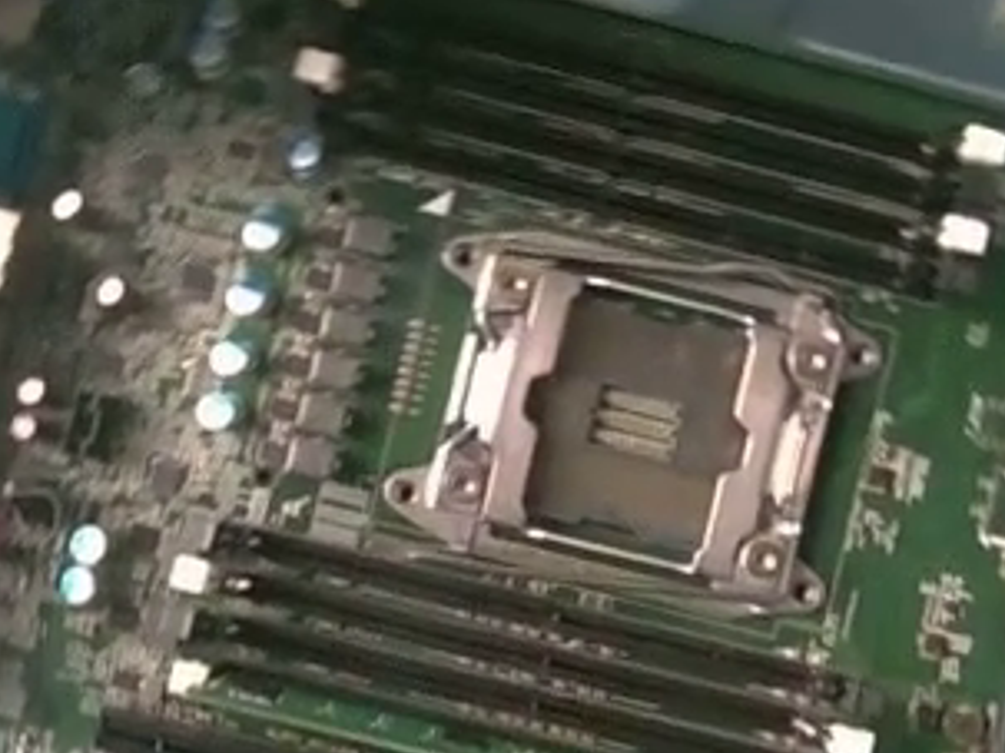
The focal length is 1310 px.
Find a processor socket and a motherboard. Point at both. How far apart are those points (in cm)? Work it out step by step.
Processor socket: pixel (635, 426), depth: about 30.0 cm
Motherboard: pixel (562, 436), depth: about 29.9 cm
Offset in the image plane: about 1.7 cm
Depth offset = 30.0 - 29.9 = 0.1 cm
Straight-line distance = sqrt(offset in the image plane^2 + depth offset^2) = sqrt(1.7^2 + 0.1^2) = 1.7 cm
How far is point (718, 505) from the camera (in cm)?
29.6
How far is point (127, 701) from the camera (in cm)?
29.9
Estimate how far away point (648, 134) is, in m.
0.30
